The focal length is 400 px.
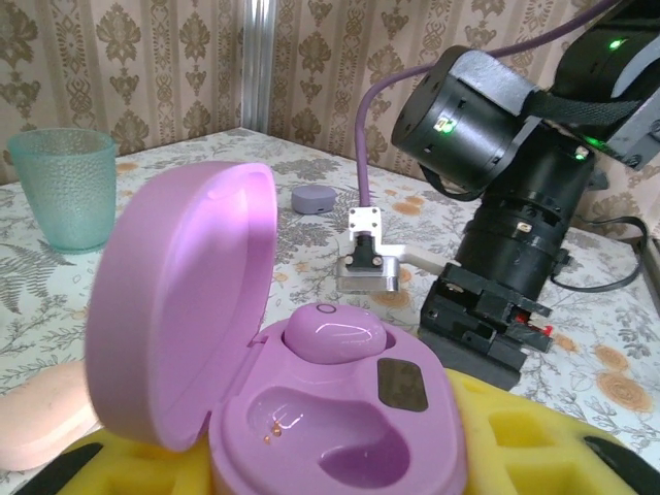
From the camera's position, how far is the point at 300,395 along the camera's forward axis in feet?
0.208

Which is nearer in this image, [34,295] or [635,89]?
[635,89]

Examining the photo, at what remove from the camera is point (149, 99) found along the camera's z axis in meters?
0.616

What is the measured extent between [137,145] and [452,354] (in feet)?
1.939

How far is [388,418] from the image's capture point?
0.197ft

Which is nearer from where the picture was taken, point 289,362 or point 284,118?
point 289,362

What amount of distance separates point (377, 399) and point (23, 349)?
30.2 centimetres

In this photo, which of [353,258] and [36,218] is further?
[36,218]

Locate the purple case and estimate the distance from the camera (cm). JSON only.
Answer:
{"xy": [341, 433], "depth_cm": 6.1}

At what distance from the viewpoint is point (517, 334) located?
0.686 ft

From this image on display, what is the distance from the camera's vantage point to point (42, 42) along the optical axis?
46.3 cm

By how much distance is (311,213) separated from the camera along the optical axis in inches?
20.15

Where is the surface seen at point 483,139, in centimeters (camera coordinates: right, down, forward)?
(8.3, -6.0, 22.3)

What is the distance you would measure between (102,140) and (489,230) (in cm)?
34.4

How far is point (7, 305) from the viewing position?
300 mm

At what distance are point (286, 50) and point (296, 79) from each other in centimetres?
5.7

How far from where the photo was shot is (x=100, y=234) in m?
0.371

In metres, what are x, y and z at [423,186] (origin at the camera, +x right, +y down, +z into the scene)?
(0.148, -0.102, 0.663)
